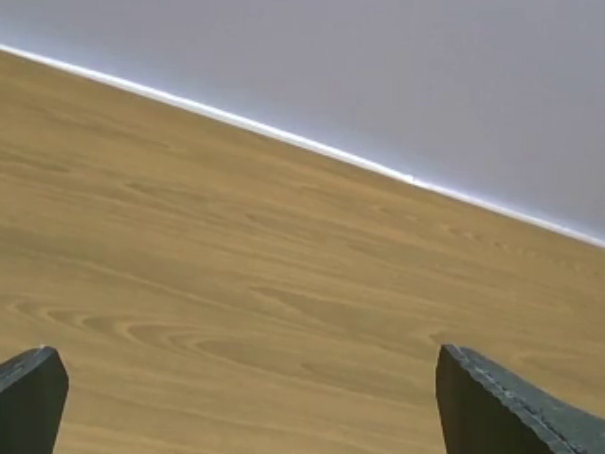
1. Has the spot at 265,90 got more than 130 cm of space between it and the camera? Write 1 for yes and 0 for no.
0
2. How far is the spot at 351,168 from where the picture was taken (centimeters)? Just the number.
82.3
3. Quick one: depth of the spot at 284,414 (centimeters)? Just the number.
54.9
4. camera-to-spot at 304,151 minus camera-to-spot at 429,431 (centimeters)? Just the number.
21.1
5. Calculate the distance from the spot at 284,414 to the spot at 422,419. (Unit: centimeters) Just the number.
13.4
